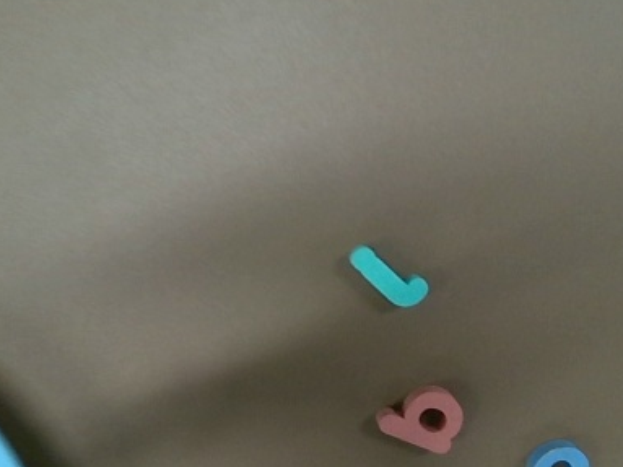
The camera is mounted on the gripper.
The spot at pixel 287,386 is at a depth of twenty-six centimetres.
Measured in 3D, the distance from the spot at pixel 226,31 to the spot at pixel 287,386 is fourteen centimetres.
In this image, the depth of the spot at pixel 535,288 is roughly twenty-six centimetres.
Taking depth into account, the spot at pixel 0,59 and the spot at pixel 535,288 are twenty-three centimetres apart.
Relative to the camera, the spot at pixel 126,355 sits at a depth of twenty-five centimetres.
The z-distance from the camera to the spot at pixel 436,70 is twenty-five centimetres.
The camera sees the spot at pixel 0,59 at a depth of twenty-three centimetres.
